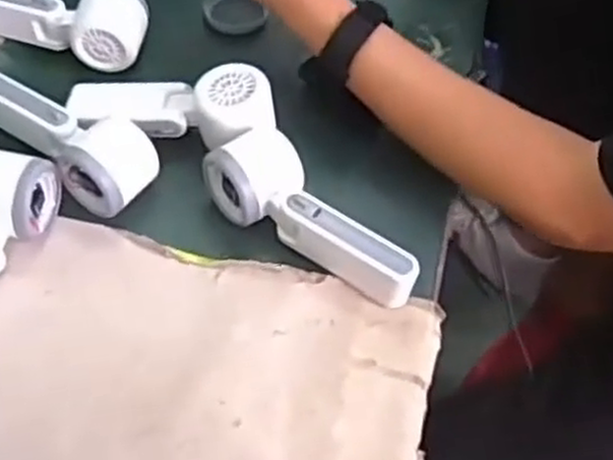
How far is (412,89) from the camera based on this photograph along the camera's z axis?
22.32 inches

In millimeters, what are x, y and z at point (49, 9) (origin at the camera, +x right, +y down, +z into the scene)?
(-217, -186, 644)

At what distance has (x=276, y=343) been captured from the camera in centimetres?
52.0

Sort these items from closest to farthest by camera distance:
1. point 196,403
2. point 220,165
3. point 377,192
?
point 196,403 → point 220,165 → point 377,192

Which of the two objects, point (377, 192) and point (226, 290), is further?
point (377, 192)

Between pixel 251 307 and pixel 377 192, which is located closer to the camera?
pixel 251 307

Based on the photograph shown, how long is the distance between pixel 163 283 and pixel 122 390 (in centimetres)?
8.6

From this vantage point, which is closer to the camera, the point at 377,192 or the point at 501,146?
the point at 501,146

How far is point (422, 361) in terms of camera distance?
0.523 metres

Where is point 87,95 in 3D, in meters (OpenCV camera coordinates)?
(-0.173, -0.107, 0.606)

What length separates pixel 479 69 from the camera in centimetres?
68.6

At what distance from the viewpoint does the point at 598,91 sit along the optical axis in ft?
2.431

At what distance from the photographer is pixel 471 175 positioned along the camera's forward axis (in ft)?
1.867

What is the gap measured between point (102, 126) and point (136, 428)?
23.2 centimetres

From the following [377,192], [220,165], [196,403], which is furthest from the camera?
[377,192]

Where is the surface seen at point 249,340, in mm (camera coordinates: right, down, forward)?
(-38, 74, 519)

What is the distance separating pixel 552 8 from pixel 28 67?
46.9 centimetres

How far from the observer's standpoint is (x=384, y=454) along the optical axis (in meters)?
0.482

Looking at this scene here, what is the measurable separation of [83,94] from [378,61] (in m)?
0.234

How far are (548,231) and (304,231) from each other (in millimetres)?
171

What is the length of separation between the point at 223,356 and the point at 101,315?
91mm

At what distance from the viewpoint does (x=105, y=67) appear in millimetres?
647

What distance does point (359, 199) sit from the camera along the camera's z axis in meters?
0.621
